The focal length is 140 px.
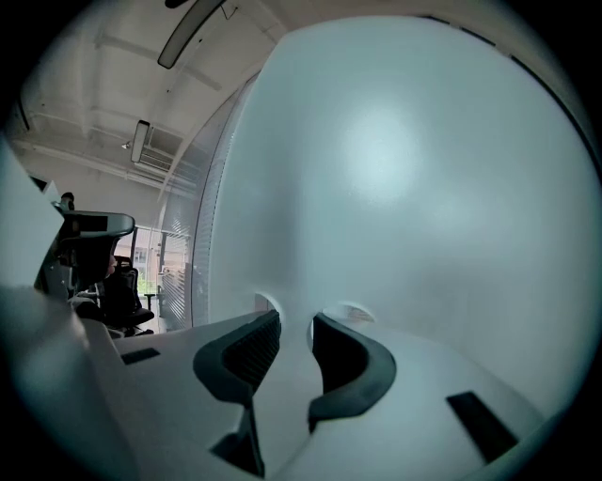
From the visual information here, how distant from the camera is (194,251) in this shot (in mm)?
486

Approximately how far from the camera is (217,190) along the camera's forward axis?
0.459 m

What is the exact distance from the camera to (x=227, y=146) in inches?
19.93

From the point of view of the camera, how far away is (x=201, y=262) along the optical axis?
440 mm

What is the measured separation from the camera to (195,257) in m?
0.475

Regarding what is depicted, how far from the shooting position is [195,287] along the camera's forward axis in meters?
0.444

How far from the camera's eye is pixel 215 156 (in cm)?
54.7
